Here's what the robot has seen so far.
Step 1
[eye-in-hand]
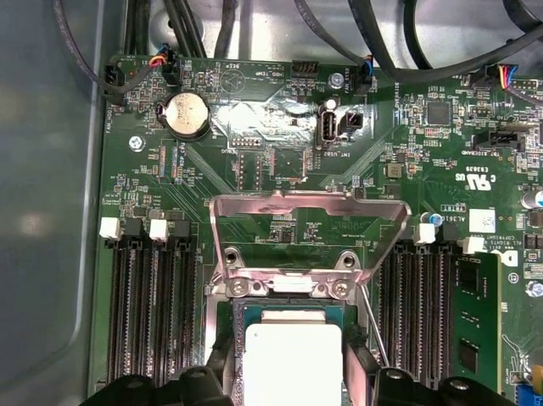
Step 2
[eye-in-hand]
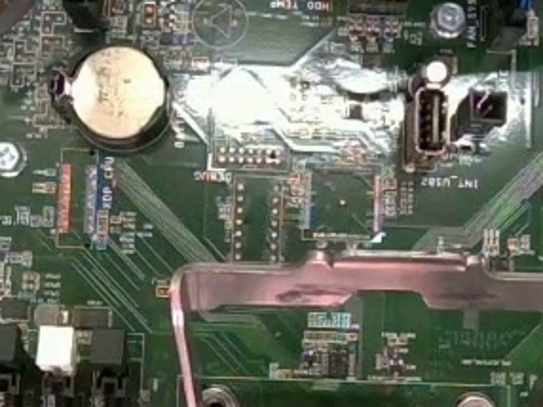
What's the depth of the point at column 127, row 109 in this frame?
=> about 0.163 m
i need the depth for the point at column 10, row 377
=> about 0.147 m
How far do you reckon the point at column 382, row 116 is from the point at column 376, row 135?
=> about 0.004 m
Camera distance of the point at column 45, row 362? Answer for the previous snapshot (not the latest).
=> about 0.125 m
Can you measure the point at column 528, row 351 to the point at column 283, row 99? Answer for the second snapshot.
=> about 0.077 m
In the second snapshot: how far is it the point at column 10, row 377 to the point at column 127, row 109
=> about 0.060 m
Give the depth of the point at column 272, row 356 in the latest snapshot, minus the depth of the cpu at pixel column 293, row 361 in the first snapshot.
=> 0.033 m
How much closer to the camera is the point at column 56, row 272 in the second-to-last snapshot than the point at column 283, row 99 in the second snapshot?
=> 0.039 m
